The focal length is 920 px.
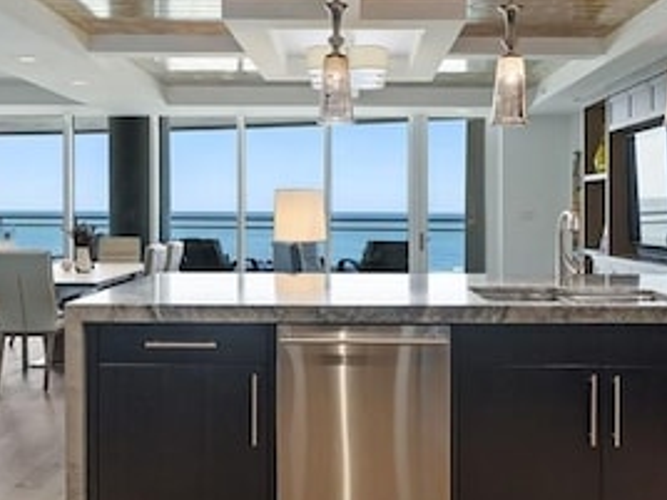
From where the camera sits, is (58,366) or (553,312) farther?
(58,366)

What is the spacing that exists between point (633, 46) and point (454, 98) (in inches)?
155

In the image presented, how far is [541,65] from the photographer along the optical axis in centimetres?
839

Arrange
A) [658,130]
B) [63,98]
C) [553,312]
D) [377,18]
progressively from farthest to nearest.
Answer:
1. [63,98]
2. [658,130]
3. [377,18]
4. [553,312]

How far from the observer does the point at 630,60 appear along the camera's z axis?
6.36 m

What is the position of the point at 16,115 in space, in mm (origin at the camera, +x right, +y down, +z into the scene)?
(-3560, -1530, 10788)

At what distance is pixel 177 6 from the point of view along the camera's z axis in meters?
5.88

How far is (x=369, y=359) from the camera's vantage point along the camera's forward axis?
10.3 ft

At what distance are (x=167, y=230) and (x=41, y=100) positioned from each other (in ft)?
6.65

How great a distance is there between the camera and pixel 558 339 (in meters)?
3.11

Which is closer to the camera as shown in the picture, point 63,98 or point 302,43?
point 302,43

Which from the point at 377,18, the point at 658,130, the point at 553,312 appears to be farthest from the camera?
the point at 658,130

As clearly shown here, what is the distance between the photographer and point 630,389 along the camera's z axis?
10.1 ft

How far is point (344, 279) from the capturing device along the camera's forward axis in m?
4.09

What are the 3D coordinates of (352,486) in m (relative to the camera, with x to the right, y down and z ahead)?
(0.07, 0.81, 3.19)

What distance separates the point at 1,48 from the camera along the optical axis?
6688mm

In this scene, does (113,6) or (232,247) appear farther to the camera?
(232,247)

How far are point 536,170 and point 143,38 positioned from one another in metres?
5.20

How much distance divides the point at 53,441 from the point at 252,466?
7.50 feet

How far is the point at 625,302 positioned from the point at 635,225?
462cm

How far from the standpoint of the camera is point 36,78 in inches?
314

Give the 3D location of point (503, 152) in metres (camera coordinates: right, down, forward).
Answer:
(1.96, -1.11, 10.41)

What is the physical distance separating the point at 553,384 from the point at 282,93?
719cm
